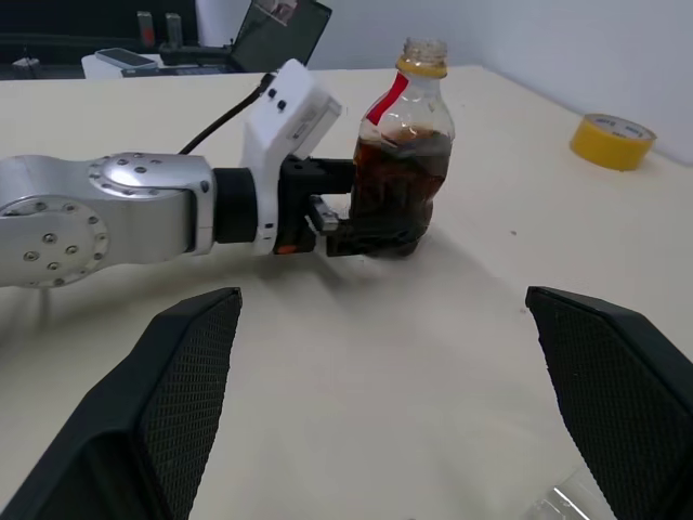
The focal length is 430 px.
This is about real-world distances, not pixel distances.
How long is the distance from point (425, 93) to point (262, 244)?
13.9 cm

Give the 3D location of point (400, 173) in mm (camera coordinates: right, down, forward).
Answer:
(39, -57, 280)

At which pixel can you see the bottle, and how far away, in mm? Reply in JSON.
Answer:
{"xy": [400, 163], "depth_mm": 276}

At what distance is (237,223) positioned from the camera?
25.9 cm

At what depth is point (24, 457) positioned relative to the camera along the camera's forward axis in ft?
0.659

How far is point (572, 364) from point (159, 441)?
0.076 m

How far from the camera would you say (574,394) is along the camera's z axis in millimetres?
83

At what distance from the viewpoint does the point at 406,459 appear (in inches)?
8.58

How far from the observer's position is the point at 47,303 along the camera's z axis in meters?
0.264

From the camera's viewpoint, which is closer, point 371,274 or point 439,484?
point 439,484

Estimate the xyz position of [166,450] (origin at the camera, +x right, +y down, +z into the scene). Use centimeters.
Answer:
(-2.6, 2.8, 6.3)

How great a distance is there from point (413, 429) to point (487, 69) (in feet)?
2.392

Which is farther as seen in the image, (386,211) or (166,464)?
(386,211)

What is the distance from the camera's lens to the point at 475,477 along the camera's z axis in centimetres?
21.5

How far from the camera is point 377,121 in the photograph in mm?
271

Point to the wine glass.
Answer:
(553,505)

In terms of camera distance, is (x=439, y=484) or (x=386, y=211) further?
(x=386, y=211)

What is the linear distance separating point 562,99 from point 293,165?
0.597 m

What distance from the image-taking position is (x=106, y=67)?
923 millimetres
